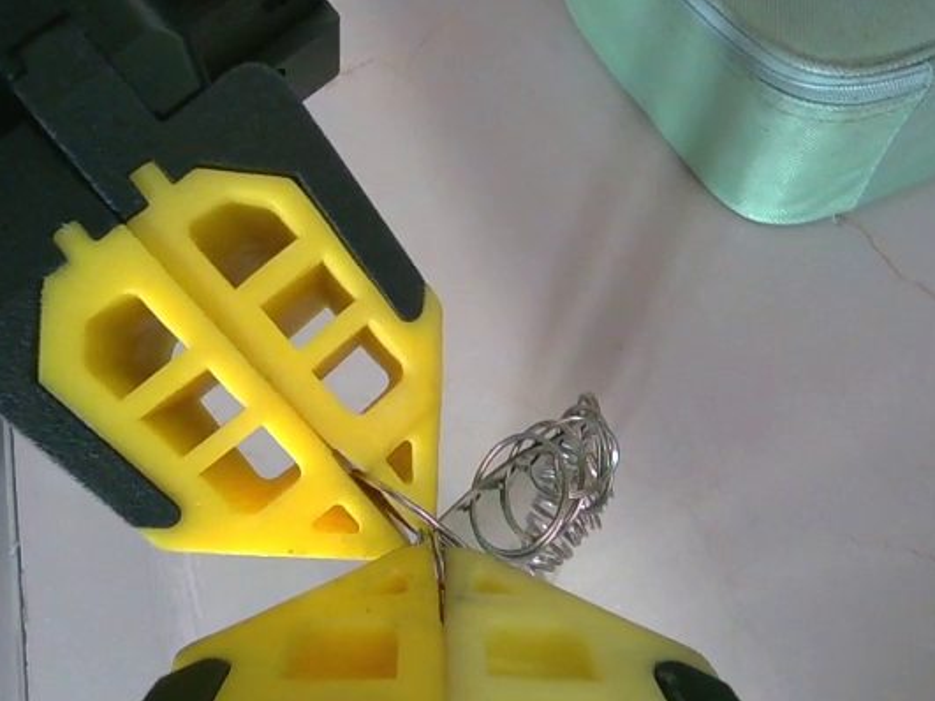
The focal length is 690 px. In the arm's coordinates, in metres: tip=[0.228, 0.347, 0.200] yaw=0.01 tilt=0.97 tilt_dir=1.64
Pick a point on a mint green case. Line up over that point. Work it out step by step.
Mint green case: at (810, 55)
Where the gripper would land: (484, 665)
Offset right in the image: about 0.132 m
Offset up in the image: about 0.203 m
Image right, in the arm's axes = (cos(yaw), sin(yaw)) = (cos(0.01), sin(0.01)) = (1.000, 0.010)
Image up, in the arm's axes = (-sin(yaw), cos(yaw)) = (-0.010, 1.000)
Move = offset right * image right + offset up * image up = 0.132 * (1.000, 0.010) + 0.203 * (-0.010, 1.000) = (0.130, 0.204) m
Target = tip + move = (0.228, 0.347) + (0.130, 0.204) = (0.358, 0.551) m
Distance to move = sqrt(0.130^2 + 0.204^2) = 0.242 m
Lined up before the move (within 0.02 m)? 0.242 >= 0.02, so no
